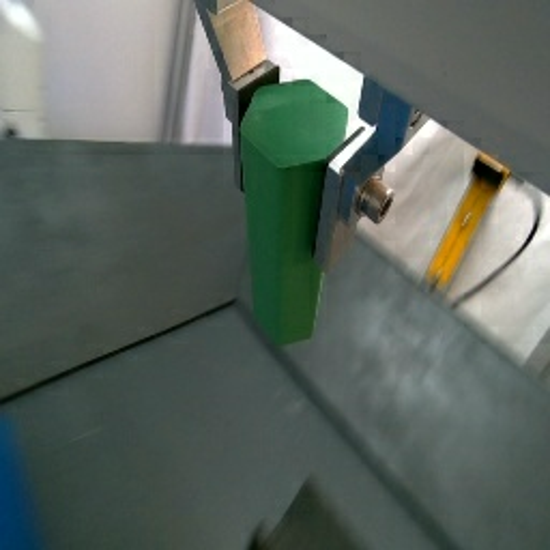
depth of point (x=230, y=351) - 51 centimeters
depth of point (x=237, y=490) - 37 centimeters
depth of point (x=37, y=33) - 48 centimeters
